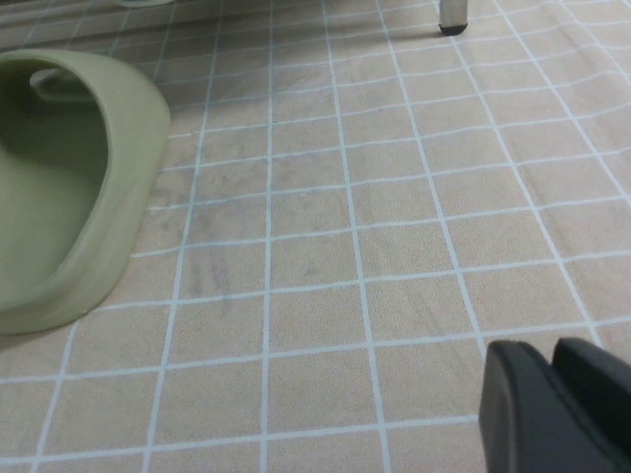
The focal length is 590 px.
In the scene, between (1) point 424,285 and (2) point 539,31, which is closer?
(1) point 424,285

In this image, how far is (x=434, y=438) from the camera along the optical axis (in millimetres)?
238

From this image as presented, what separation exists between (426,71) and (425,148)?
99 mm

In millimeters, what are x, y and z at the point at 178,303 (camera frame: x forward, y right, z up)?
(305, -71, -35)

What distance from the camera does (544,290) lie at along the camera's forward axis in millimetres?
286

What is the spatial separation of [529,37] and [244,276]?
313 millimetres

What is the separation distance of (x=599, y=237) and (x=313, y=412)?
172mm

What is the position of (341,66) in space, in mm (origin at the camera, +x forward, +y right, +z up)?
(476, 20, 135)

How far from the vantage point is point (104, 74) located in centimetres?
36.0

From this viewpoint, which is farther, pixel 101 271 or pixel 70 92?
pixel 70 92

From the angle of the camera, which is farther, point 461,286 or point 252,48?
point 252,48

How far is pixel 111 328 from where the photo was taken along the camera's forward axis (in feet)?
0.977

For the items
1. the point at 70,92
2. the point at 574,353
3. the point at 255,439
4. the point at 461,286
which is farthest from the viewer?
the point at 70,92

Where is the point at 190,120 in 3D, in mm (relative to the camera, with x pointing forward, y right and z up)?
(439, -92, 86)

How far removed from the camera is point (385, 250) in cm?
31.7

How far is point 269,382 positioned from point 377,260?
8.9cm

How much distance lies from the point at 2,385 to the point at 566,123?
1.162ft

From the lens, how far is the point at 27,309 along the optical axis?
28.6 cm

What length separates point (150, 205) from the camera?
36.6 centimetres

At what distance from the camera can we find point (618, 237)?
0.307m

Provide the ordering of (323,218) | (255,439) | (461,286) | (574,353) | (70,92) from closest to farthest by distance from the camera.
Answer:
(574,353) < (255,439) < (461,286) < (323,218) < (70,92)

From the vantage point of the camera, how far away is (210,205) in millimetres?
362

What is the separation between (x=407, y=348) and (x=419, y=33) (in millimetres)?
322
